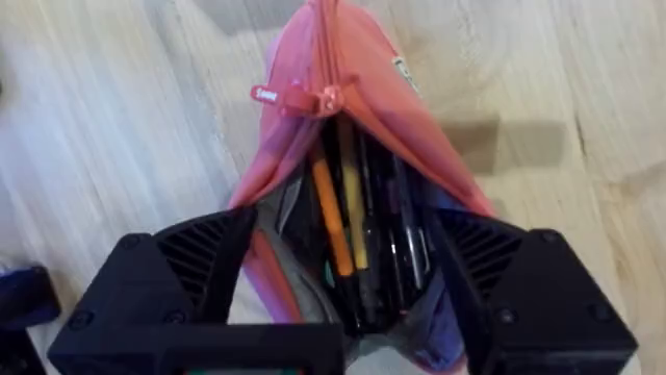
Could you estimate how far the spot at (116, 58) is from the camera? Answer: 10.7 inches.
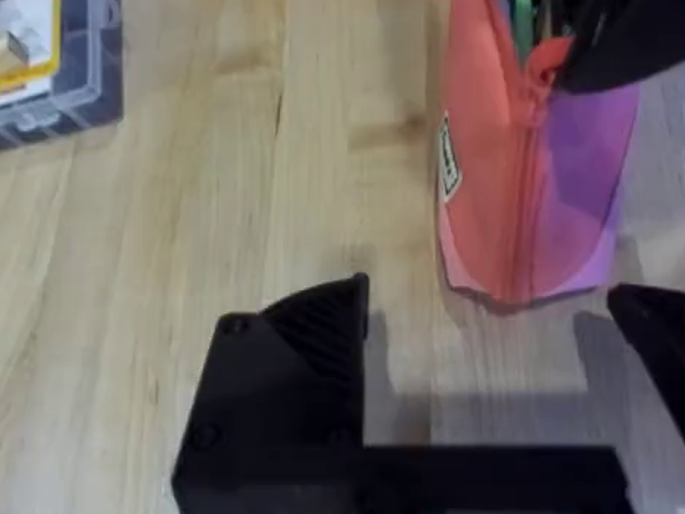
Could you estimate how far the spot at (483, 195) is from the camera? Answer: 8.6 inches.
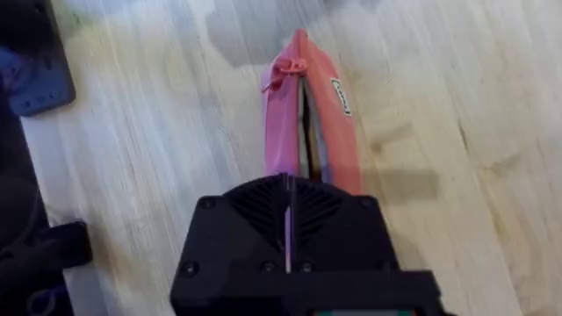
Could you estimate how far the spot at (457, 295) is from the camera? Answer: 12.5 inches.
